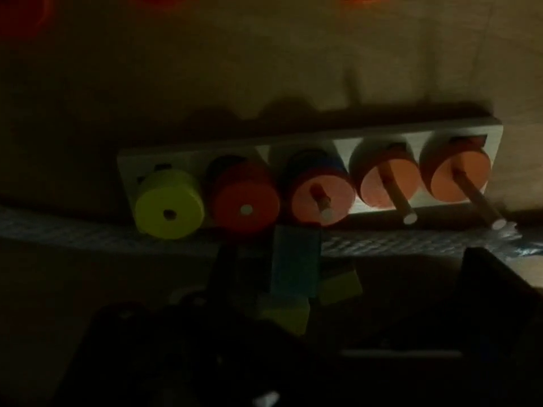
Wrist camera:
- Filling the blank in 'the yellow disc is to the ___ of the yellowish-green block at pixel [283, 310]', which word makes it true, left or right?
(a) right
(b) left
- (b) left
- If the picture were mirrored horizontally, on which side of the yellowish-green block at pixel [283, 310] would the yellow disc show up, right or left?
(a) left
(b) right
- (b) right
